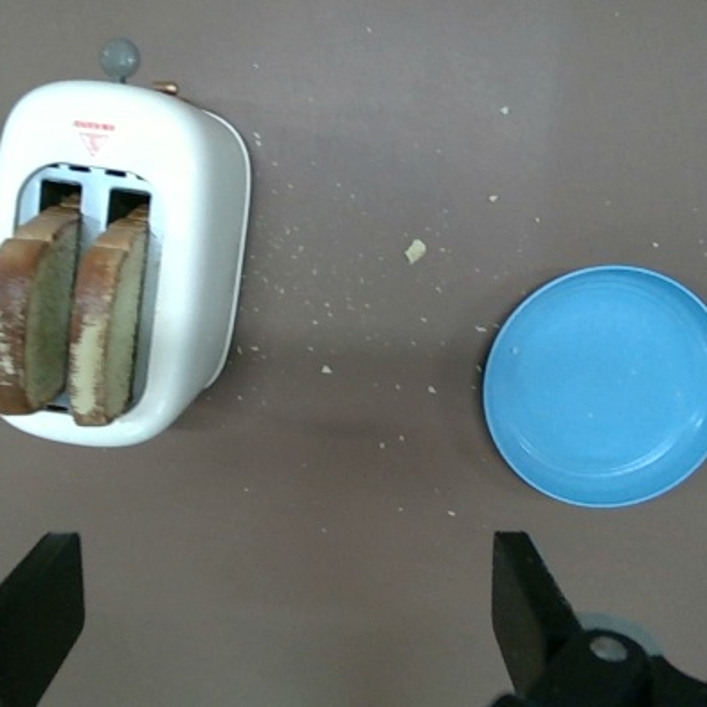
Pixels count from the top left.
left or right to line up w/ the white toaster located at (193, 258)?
Left.

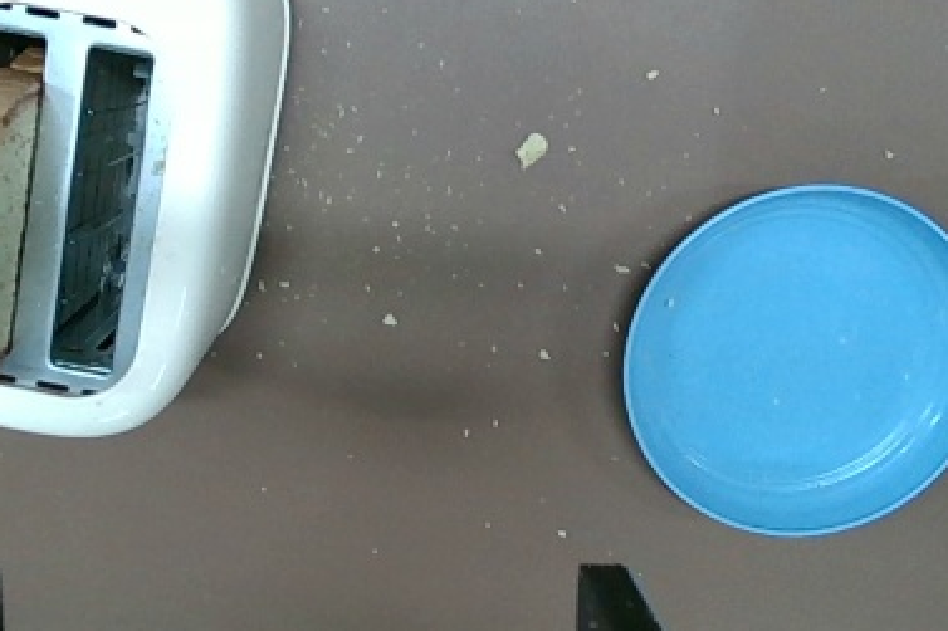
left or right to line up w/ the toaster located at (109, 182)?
Left.

